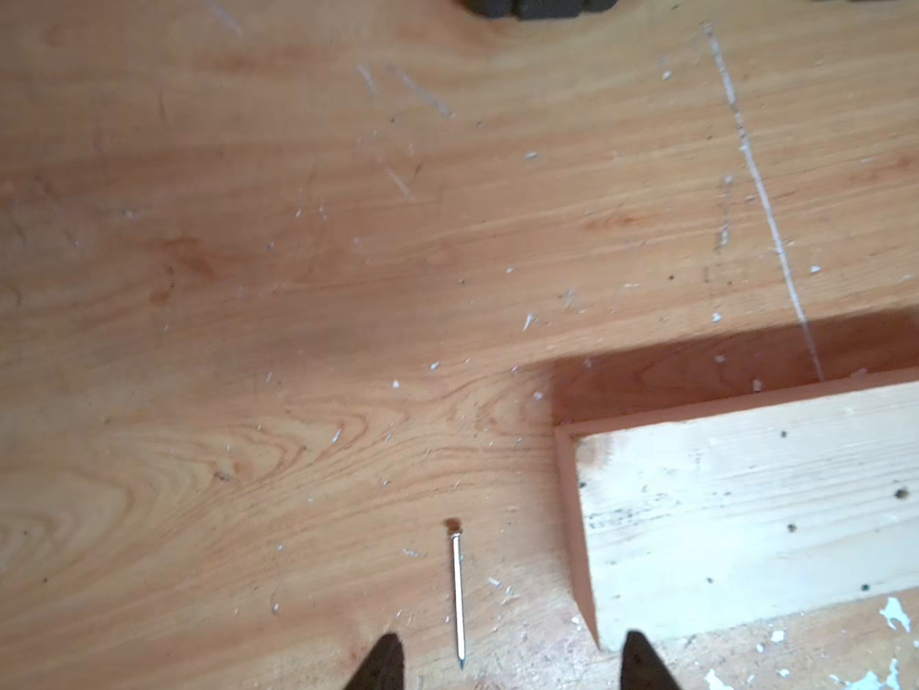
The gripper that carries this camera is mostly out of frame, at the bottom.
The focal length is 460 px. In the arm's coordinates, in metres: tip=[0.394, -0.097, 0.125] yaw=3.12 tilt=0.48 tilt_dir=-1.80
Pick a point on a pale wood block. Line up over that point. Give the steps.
Pale wood block: pixel (765, 505)
Going straight down, the gripper lands at: (485, 516)
Error right in the picture ~ 0.107 m
Error up in the picture ~ 0.011 m
Picture right, in the arm's axes = (cos(yaw), sin(yaw)) = (cos(3.12), sin(3.12)) = (-1.000, 0.022)
Picture up, in the arm's axes = (-sin(yaw), cos(yaw)) = (-0.022, -1.000)
Move = error right * picture right + error up * picture up = 0.107 * (-1.000, 0.022) + 0.011 * (-0.022, -1.000) = (-0.107, -0.009) m
Target = tip + move = (0.394, -0.097) + (-0.107, -0.009) = (0.287, -0.106) m
Length of the move = sqrt((-0.107)**2 + (-0.009)**2) = 0.107 m
Lined up before the move (within 0.02 m)? 0.107 >= 0.02, so no
